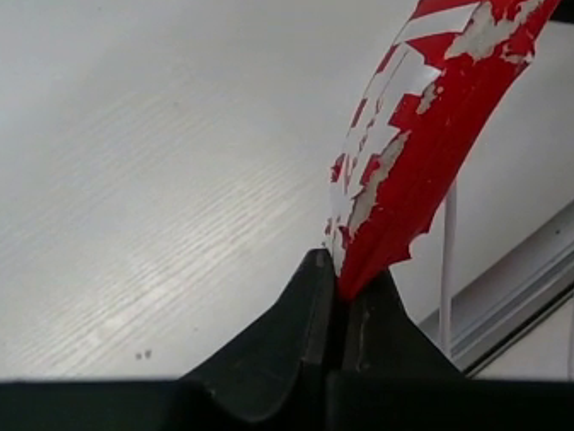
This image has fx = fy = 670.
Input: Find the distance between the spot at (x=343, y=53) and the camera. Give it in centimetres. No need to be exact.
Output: 39 cm
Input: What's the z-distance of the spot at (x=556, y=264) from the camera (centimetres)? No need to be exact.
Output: 38 cm
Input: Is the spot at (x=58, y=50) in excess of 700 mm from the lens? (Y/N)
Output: N
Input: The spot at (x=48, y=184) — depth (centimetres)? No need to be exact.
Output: 40 cm
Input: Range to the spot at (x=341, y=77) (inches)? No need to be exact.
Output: 15 in
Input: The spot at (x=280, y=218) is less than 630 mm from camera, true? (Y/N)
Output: Y
